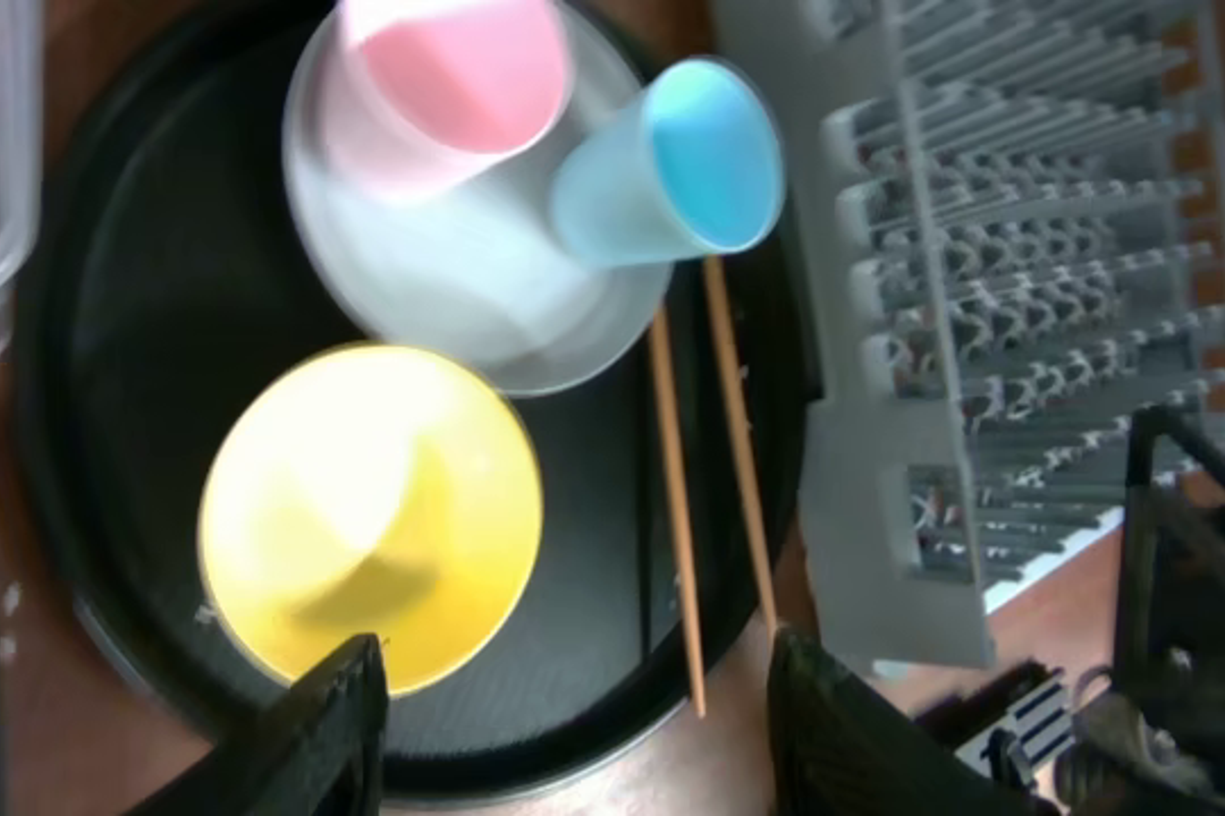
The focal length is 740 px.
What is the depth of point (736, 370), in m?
0.40
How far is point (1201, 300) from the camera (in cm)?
64.5
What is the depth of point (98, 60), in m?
0.26
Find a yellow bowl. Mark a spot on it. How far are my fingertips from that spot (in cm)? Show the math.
Where the fingertips would meet: at (574, 670), depth ≈ 9.5 cm
Yellow bowl: at (370, 495), depth ≈ 29.6 cm
Forward = object depth − fingertip depth = 29.6 − 9.5 = 20.1 cm
Right of the fingertips ≈ -8.4 cm
Down from the fingertips ≈ 0.1 cm
Straight-line distance = √(forward² + right² + down²) = √(20.1² + (-8.4)² + 0.1²) = 21.8 cm
